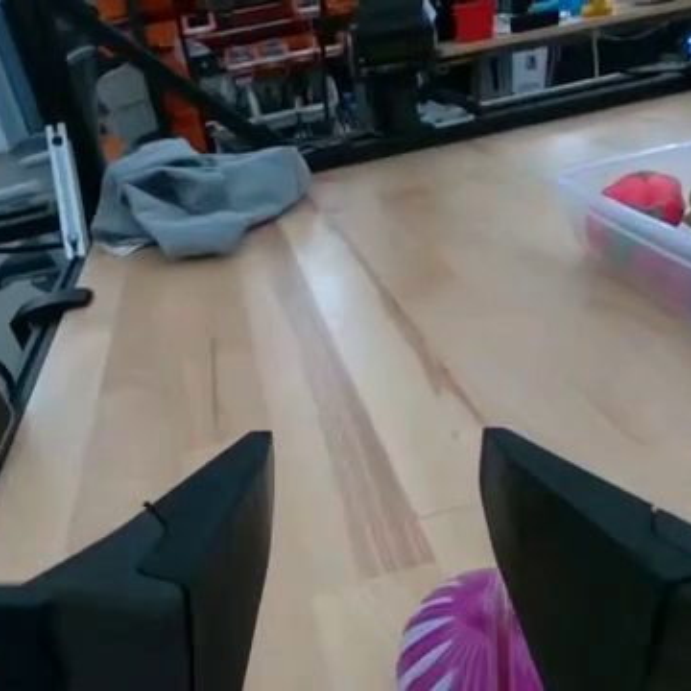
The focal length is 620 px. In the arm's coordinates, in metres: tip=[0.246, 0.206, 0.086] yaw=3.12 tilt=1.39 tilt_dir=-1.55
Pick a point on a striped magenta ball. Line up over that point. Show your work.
Striped magenta ball: at (463, 653)
Going straight down, the gripper lands at: (422, 677)
Offset right in the image ≈ 0.011 m
Offset up in the image ≈ 0.002 m
Image right, in the arm's axes = (cos(yaw), sin(yaw)) = (cos(3.12), sin(3.12)) = (-1.000, 0.022)
Image up, in the arm's axes = (-sin(yaw), cos(yaw)) = (-0.022, -1.000)
Move = offset right × image right + offset up × image up = 0.011 × (-1.000, 0.022) + 0.002 × (-0.022, -1.000) = (-0.011, -0.002) m
Goal = tip + move = (0.246, 0.206) + (-0.011, -0.002) = (0.235, 0.204) m
Distance to move = √((-0.011)² + (-0.002)²) = 0.011 m
Lined up to begin with (within 0.02 m)? 0.011 < 0.02, so yes
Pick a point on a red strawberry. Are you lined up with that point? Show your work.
Red strawberry: at (647, 190)
Going straight down, the gripper lands at: (422, 677)
Offset right in the image ≈ 0.173 m
Offset up in the image ≈ 0.279 m
Image right, in the arm's axes = (cos(yaw), sin(yaw)) = (cos(3.12), sin(3.12)) = (-1.000, 0.022)
Image up, in the arm's axes = (-sin(yaw), cos(yaw)) = (-0.022, -1.000)
Move = offset right × image right + offset up × image up = 0.173 × (-1.000, 0.022) + 0.279 × (-0.022, -1.000) = (-0.179, -0.275) m
Goal = tip + move = (0.246, 0.206) + (-0.179, -0.275) = (0.067, -0.069) m
Distance to move = √((-0.179)² + (-0.275)²) = 0.328 m
Lined up (within 0.02 m)? 0.328 ≥ 0.02, so no
